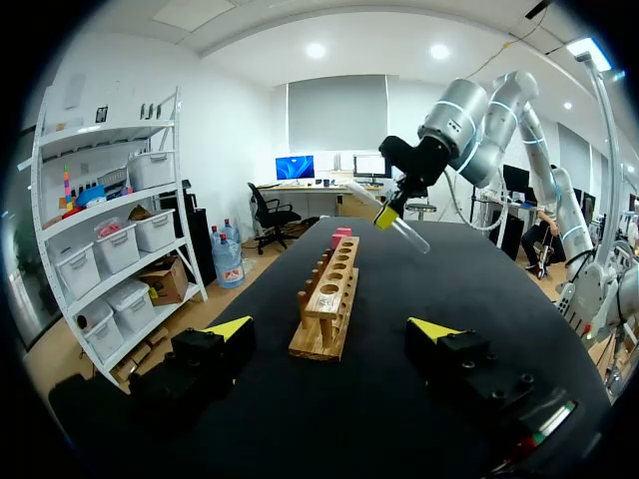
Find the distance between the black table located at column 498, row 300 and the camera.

Maybe 31.1 centimetres.

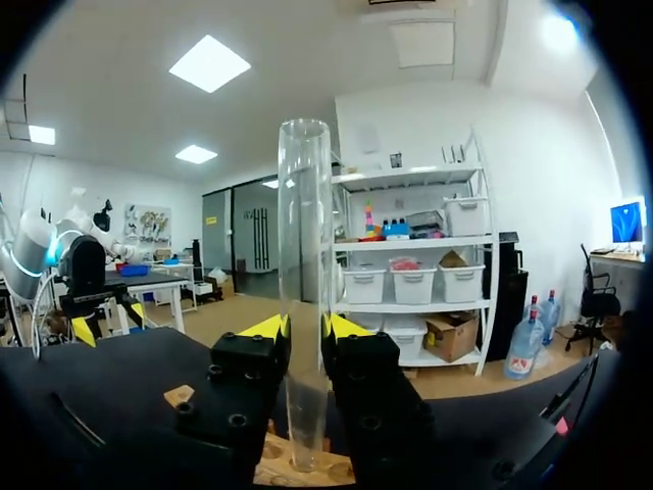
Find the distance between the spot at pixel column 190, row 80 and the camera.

Maybe 131.1 centimetres.

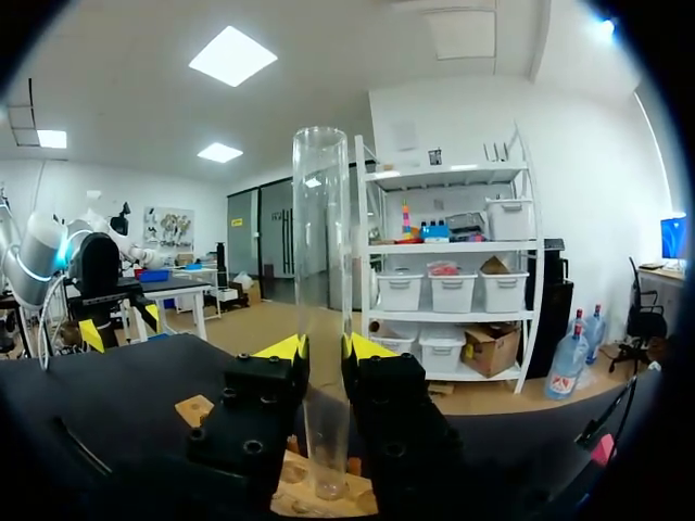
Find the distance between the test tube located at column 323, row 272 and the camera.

Maybe 9.7 centimetres.

